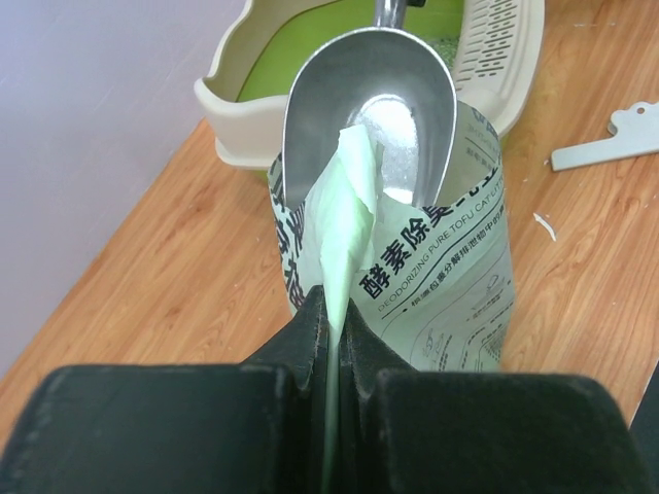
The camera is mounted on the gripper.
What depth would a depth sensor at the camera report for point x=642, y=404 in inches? approximately 10.9 inches
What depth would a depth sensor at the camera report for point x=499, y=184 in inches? approximately 7.3 inches
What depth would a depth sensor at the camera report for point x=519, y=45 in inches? approximately 14.0 inches
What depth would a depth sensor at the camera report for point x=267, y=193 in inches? approximately 21.5 inches
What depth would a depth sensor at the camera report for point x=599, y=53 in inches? approximately 16.6 inches
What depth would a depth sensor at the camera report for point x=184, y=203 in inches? approximately 24.4 inches
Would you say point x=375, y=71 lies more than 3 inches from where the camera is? yes
